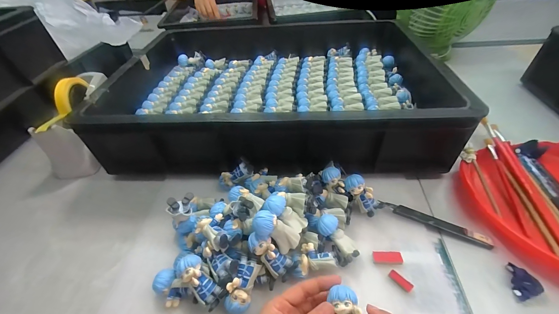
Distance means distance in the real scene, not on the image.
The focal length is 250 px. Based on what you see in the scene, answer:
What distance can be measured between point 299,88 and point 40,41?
540 mm

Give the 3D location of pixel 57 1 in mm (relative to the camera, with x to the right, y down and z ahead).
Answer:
(-607, -425, 679)

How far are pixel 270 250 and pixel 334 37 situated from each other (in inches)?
23.60

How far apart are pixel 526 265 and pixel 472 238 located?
57 mm

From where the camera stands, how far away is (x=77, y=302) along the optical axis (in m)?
0.295

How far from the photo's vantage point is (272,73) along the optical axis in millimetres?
577

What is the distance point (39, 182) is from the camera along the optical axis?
0.446 m

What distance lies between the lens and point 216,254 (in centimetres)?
28.8

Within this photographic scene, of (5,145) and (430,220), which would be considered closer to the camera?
(430,220)

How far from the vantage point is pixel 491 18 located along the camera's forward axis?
1016 mm

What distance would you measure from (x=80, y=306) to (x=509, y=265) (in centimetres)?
51.4

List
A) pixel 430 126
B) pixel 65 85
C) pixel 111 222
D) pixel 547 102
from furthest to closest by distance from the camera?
pixel 547 102
pixel 65 85
pixel 111 222
pixel 430 126

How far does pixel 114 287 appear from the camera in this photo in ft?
1.008

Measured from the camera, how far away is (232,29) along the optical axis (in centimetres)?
65.4

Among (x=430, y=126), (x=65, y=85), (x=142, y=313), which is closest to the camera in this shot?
(x=142, y=313)

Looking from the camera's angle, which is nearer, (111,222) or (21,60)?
(111,222)

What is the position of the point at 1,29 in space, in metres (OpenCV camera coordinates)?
(-0.490, -0.225, 0.436)

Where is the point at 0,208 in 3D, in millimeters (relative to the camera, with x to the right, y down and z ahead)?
(-460, 84, 408)

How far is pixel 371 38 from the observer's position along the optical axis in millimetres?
622

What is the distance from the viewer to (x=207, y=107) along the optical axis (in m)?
0.489

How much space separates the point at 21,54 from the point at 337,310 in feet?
2.221

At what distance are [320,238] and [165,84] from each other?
48.1 centimetres

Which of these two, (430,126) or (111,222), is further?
(111,222)
